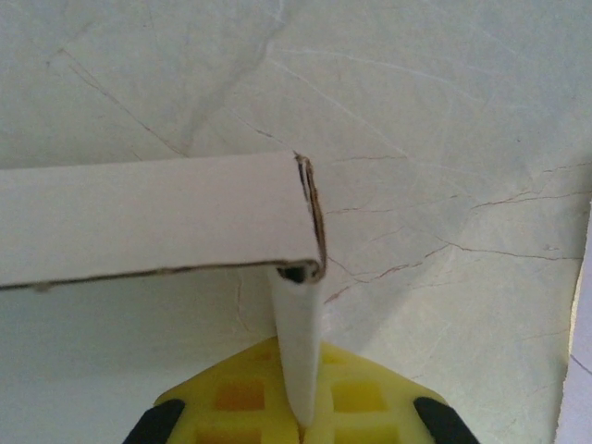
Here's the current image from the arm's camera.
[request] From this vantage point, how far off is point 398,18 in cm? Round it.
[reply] 11 cm
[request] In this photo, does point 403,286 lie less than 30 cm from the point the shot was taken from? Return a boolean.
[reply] True
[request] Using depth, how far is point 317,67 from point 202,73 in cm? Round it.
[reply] 3 cm
